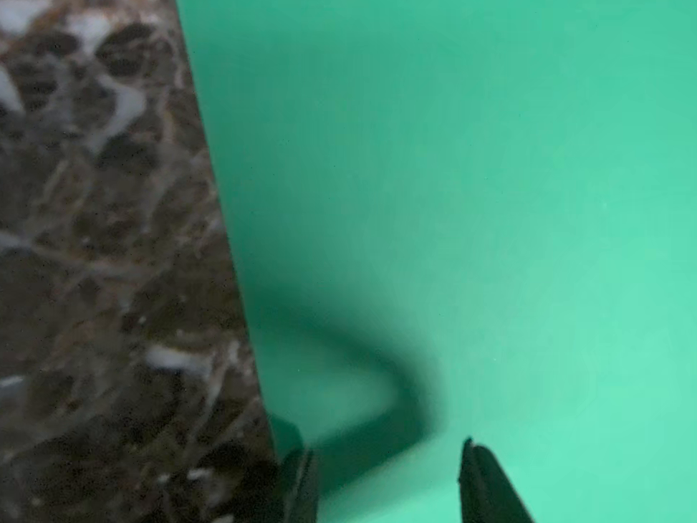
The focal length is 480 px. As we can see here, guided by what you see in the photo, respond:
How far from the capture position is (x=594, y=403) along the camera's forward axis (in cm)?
11.5

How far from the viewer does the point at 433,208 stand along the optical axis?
0.10 m

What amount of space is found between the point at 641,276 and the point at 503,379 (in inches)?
1.52

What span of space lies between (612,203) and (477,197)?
0.03 m

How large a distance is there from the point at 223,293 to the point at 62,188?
30 millimetres

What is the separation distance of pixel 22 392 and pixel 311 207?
5.4 centimetres

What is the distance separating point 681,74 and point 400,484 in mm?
104

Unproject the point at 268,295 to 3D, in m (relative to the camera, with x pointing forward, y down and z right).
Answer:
(0.092, 0.005, -0.014)

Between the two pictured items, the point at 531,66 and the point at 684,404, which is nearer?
the point at 531,66

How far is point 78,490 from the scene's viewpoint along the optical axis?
9.1 cm

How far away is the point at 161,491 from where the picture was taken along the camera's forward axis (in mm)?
96

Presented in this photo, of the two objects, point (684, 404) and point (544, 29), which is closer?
point (544, 29)

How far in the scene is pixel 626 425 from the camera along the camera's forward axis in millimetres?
117

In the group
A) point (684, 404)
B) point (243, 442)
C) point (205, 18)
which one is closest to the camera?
point (205, 18)

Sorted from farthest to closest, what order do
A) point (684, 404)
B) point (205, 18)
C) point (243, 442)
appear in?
1. point (684, 404)
2. point (243, 442)
3. point (205, 18)

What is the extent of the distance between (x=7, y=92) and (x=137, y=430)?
0.184 ft

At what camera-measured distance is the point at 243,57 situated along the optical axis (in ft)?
0.26

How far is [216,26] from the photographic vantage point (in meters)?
0.08

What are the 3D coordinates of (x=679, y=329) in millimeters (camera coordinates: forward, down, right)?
(112, 15, 79)

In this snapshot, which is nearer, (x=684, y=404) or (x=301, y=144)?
(x=301, y=144)

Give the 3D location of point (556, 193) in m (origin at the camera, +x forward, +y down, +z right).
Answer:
(0.099, -0.014, 0.044)

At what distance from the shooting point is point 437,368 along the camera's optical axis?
106 mm

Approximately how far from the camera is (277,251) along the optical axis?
0.09 metres
